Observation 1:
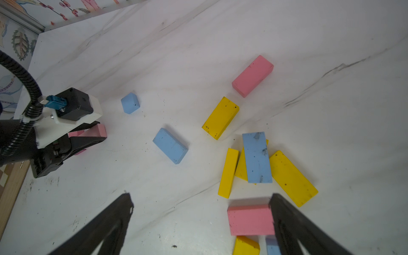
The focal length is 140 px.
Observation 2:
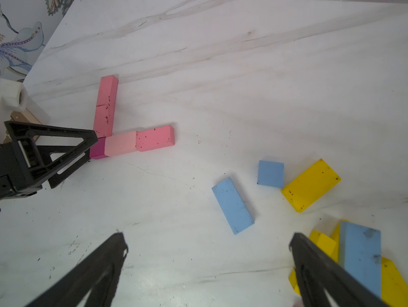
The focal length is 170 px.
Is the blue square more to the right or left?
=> right
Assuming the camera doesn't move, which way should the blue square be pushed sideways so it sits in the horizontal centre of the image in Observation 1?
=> right
